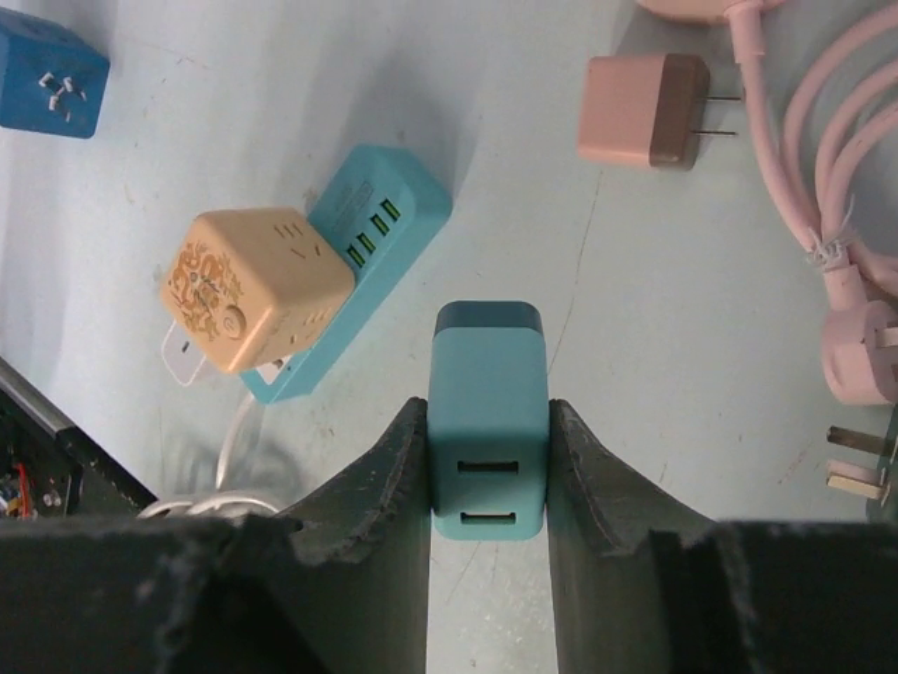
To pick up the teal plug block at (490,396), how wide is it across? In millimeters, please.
25 millimeters
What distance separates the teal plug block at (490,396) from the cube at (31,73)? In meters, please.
0.424 meters
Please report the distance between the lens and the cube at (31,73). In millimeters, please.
376 millimeters
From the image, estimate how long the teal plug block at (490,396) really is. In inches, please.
2.1 inches
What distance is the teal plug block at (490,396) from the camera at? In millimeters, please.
125 millimeters
